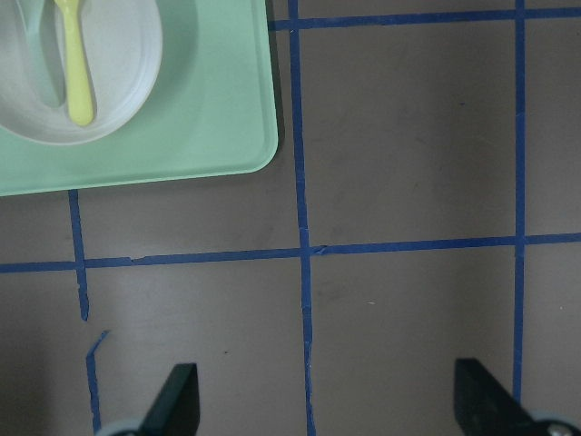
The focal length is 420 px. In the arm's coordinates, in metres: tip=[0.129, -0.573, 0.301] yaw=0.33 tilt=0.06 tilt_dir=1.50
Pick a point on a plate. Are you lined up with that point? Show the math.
Plate: at (122, 29)
Going straight down, the gripper lands at: (299, 260)
Offset right in the image ~ -0.171 m
Offset up in the image ~ 0.240 m
Image right, in the arm's axes = (cos(yaw), sin(yaw)) = (cos(0.33), sin(0.33)) = (0.946, 0.324)
Image up, in the arm's axes = (-sin(yaw), cos(yaw)) = (-0.324, 0.946)
Move = offset right * image right + offset up * image up = -0.171 * (0.946, 0.324) + 0.240 * (-0.324, 0.946) = (-0.240, 0.172) m
Goal = tip + move = (0.129, -0.573) + (-0.240, 0.172) = (-0.111, -0.401) m
Distance to move = sqrt((-0.240)**2 + 0.172**2) = 0.295 m
Lined up (within 0.02 m)? 0.295 >= 0.02, so no
